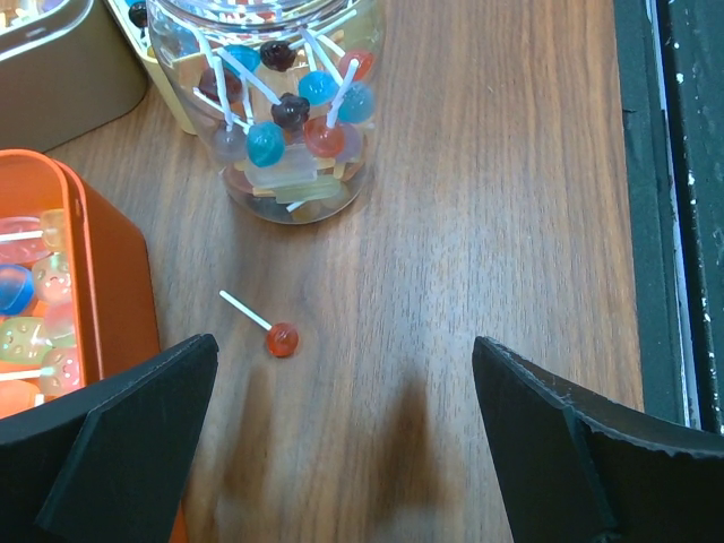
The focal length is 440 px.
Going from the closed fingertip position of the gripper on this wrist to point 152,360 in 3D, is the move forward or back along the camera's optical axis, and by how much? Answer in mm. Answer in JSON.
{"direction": "back", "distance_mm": 32}

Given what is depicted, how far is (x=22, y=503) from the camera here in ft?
0.209

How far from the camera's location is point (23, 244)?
7.57 inches

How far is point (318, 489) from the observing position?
0.595ft

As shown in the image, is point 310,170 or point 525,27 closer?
point 310,170

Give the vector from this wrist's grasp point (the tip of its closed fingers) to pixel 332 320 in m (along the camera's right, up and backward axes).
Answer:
(-0.009, 0.004, -0.054)

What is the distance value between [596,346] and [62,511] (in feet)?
0.678

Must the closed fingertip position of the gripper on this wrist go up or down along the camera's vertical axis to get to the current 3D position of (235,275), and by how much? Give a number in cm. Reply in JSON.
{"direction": "up", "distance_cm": 2.4}

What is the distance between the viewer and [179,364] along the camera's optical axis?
0.385 ft

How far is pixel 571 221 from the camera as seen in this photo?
0.736 feet

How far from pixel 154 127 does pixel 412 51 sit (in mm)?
147

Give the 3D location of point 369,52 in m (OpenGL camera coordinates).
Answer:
(0.000, 0.076, -0.149)

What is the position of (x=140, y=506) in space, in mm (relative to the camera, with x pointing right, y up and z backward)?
(-51, -52, -97)

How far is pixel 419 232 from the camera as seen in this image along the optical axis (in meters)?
0.218

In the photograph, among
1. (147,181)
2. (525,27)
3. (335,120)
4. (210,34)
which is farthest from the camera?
(525,27)

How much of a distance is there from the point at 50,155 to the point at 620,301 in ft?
0.959

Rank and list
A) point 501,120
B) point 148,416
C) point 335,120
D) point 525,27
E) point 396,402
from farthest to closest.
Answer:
point 525,27, point 501,120, point 396,402, point 335,120, point 148,416

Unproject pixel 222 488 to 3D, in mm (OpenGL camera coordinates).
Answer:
(-60, -87, -179)

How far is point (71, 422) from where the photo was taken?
7.7 cm

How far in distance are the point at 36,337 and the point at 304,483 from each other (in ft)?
0.427

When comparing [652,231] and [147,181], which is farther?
[652,231]

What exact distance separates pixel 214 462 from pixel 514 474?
0.127 metres

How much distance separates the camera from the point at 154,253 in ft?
0.679

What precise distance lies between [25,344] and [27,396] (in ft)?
0.072

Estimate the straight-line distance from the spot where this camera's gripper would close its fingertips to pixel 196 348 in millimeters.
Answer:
47

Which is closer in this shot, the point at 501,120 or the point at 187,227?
the point at 187,227

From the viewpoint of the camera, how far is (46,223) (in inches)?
7.61
